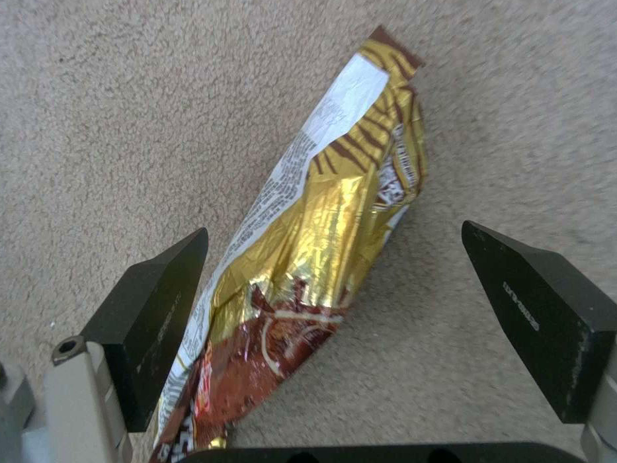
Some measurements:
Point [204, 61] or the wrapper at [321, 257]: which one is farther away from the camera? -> point [204, 61]
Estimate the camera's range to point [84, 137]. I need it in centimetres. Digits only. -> 19
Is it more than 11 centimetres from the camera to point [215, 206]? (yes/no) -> yes
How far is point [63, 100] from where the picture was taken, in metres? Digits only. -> 0.19
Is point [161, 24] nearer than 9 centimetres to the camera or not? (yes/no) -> no
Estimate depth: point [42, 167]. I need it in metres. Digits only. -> 0.19
